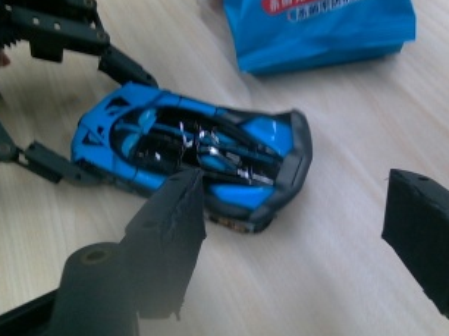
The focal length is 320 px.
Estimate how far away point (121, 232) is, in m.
0.185
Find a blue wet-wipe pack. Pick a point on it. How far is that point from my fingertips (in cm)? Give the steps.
Where the fingertips would meet: at (292, 189), depth ≈ 11.2 cm
Blue wet-wipe pack: at (298, 33), depth ≈ 19.6 cm
Forward = object depth - fingertip depth = 19.6 - 11.2 = 8.4 cm
Right of the fingertips ≈ 1.1 cm
Down from the fingertips ≈ -9.1 cm
Distance = sqrt(forward^2 + right^2 + down^2) = sqrt(8.4^2 + 1.1^2 + (-9.1)^2) = 12.4 cm
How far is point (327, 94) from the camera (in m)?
0.217
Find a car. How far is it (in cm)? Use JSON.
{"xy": [153, 132], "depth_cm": 18.2}
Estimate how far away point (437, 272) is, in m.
0.075
